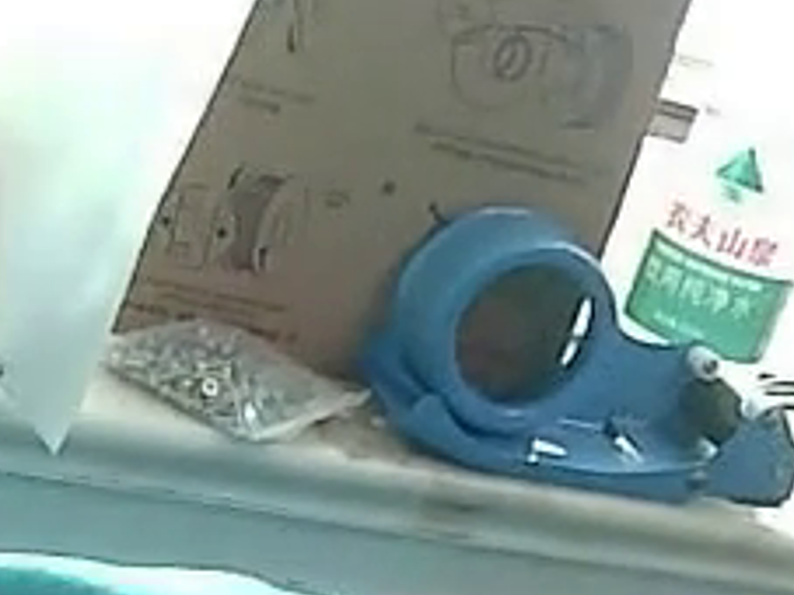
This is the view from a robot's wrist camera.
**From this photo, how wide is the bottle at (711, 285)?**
approximately 50 millimeters

